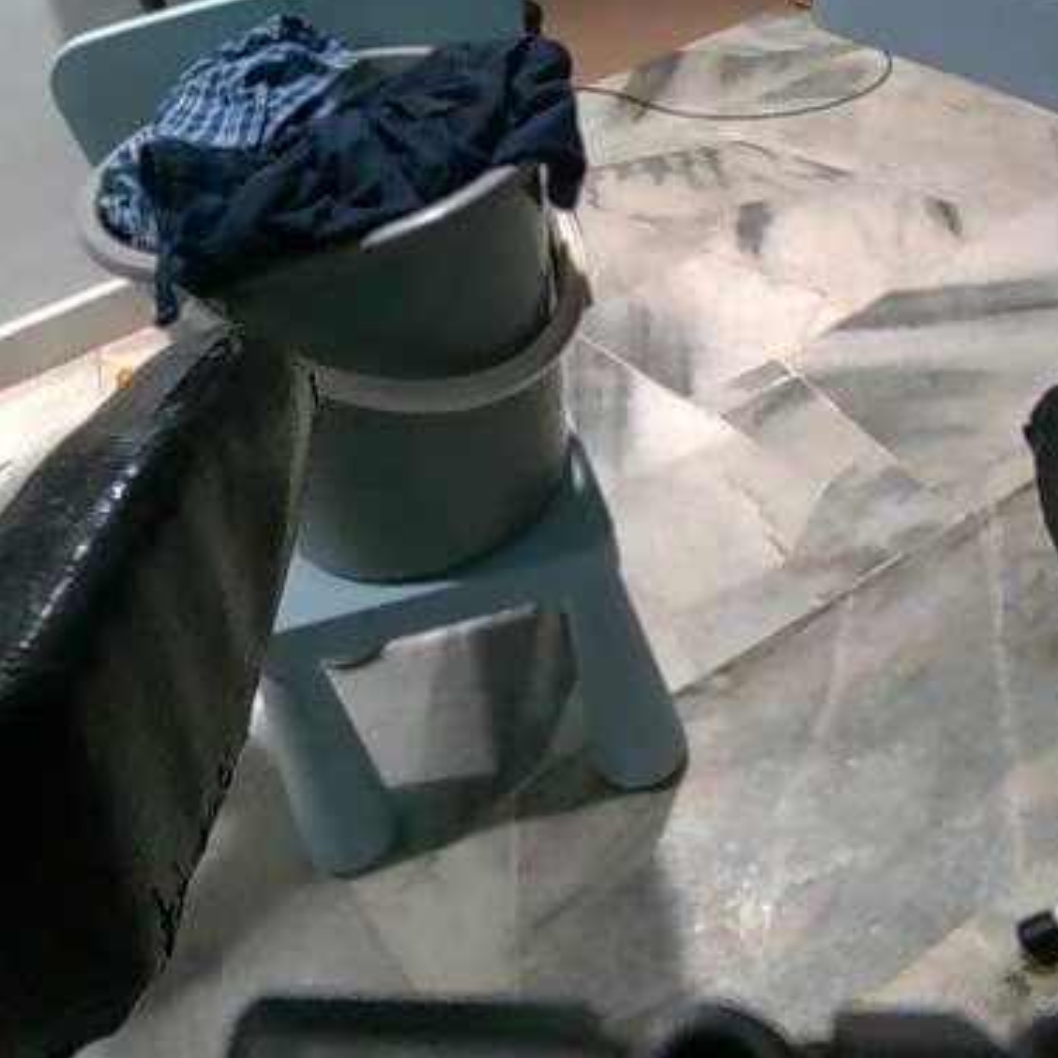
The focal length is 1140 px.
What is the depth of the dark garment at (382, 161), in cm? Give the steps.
Physical span: about 26.6 cm
Endpoints: (158, 226), (572, 108)
Span in the image = sqrt((572 - 158)^2 + (226 - 108)^2) = 430 px
Depth = focal length * physical span / span in the image = 1140 * 26.6 / 430 = 70.5 cm
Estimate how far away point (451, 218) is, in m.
0.661
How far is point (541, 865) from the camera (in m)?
0.959
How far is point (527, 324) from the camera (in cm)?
77.2
